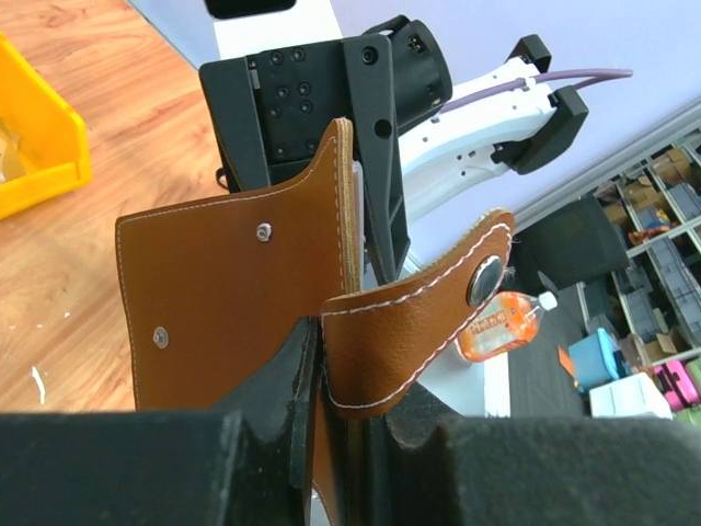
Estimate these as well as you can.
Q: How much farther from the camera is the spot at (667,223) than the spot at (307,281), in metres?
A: 4.920 m
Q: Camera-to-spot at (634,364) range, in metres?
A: 4.146 m
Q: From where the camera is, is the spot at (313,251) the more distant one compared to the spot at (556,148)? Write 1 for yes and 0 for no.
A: 0
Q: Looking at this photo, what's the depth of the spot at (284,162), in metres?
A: 0.210 m
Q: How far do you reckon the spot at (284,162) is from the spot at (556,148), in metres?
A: 0.367 m
